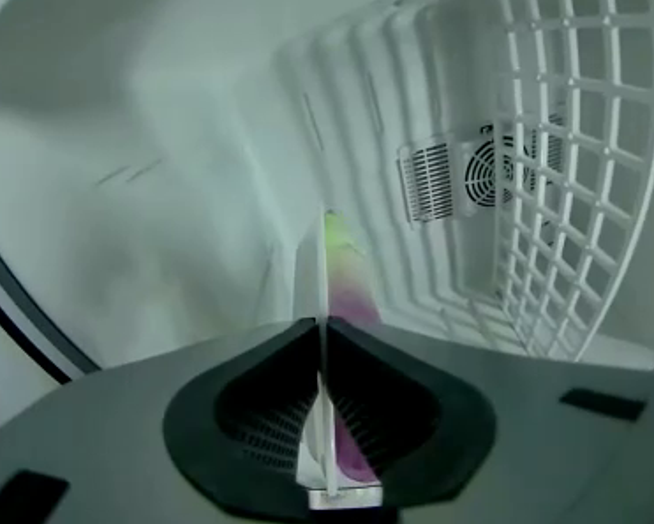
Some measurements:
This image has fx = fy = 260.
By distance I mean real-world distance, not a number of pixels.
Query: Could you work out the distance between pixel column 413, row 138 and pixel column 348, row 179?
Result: Straight-line distance, pixel column 413, row 138 to pixel column 348, row 179: 7.8 centimeters.
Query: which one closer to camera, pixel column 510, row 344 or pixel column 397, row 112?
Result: The nearer to the camera, of pixel column 510, row 344 and pixel column 397, row 112, is pixel column 397, row 112.
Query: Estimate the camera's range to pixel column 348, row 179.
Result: Pixel column 348, row 179 sits 26.2 centimeters from the camera.
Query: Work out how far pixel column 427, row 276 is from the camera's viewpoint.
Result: The distance from the camera to pixel column 427, row 276 is 35.5 centimeters.
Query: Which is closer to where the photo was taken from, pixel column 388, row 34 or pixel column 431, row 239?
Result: Comparing pixel column 388, row 34 with pixel column 431, row 239, the nearer to the camera is pixel column 388, row 34.
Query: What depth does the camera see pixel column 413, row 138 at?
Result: The distance from the camera to pixel column 413, row 138 is 23.5 centimeters.
